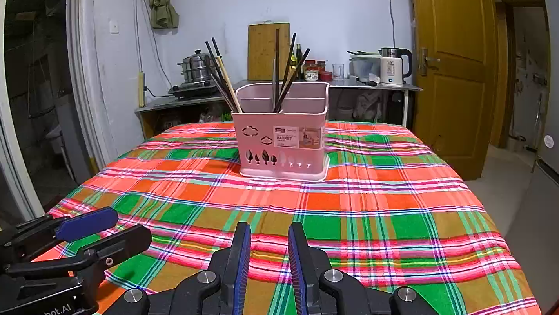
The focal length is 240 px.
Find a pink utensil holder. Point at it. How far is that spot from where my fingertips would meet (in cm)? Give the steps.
Where the fingertips would meet: pixel (269, 235), depth ≈ 12.9 cm
Pink utensil holder: pixel (285, 144), depth ≈ 36.1 cm
Ahead = object depth − fingertip depth = 36.1 − 12.9 = 23.2 cm
Right of the fingertips ≈ 2.6 cm
Down from the fingertips ≈ -7.4 cm
Distance = √(ahead² + right² + down²) = √(23.2² + 2.6² + (-7.4)²) = 24.5 cm
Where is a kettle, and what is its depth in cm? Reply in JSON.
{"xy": [391, 64], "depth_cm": 116.9}
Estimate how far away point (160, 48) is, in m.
1.614
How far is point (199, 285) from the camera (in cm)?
7.2
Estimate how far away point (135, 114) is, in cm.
142.2
